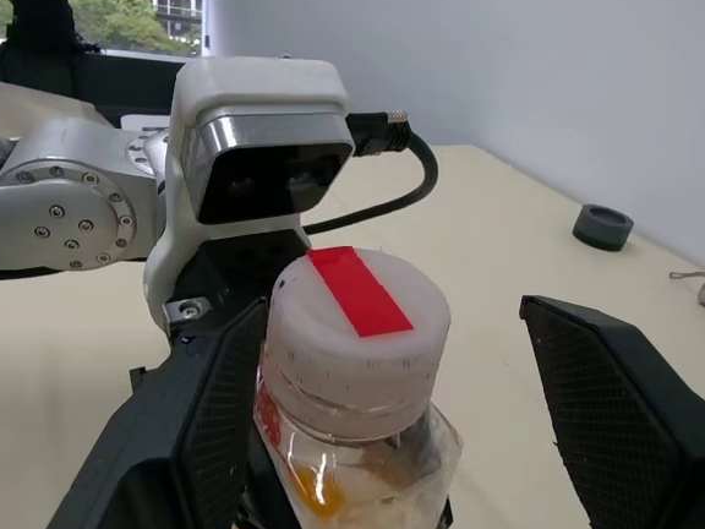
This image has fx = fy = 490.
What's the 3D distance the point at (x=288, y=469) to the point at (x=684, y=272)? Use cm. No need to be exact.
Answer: 62 cm
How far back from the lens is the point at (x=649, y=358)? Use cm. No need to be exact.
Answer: 7 cm
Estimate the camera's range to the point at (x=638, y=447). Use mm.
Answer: 66 mm
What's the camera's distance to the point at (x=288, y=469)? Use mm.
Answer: 105 mm
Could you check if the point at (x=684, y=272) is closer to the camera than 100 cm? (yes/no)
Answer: yes
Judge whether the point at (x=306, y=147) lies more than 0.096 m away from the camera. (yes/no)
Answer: yes
